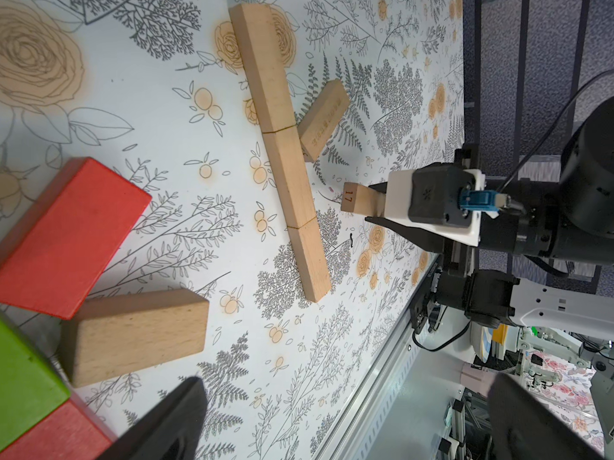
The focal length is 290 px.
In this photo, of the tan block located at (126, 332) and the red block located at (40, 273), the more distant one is the tan block.
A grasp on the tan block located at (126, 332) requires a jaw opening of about 4 cm.
